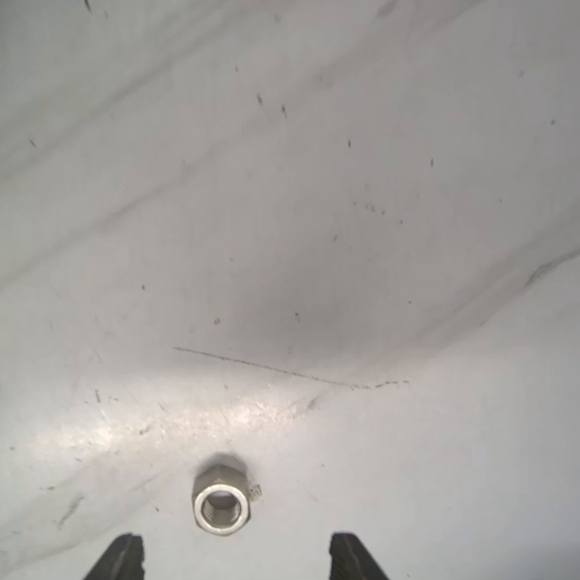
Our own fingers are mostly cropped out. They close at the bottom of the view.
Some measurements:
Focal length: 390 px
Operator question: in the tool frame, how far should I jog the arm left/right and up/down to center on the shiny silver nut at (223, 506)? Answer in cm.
left by 1 centimeter, down by 5 centimeters

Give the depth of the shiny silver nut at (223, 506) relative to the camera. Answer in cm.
about 17 centimeters

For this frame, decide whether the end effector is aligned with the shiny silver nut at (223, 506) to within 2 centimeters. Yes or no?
no

